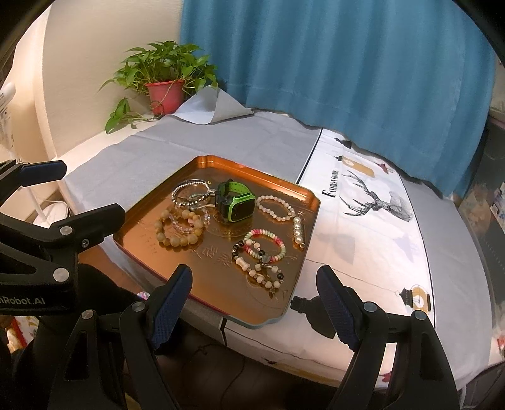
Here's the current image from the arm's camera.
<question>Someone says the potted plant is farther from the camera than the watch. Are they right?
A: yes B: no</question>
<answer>A</answer>
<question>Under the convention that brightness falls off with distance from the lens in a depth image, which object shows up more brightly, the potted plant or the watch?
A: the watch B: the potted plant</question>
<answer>A</answer>
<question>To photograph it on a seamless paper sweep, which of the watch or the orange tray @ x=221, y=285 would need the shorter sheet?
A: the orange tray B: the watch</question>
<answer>B</answer>
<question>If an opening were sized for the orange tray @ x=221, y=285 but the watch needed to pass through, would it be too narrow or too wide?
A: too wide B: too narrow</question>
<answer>A</answer>
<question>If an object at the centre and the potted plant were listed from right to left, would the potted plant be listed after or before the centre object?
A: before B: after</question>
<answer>B</answer>
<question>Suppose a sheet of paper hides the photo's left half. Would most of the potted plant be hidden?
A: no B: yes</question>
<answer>B</answer>
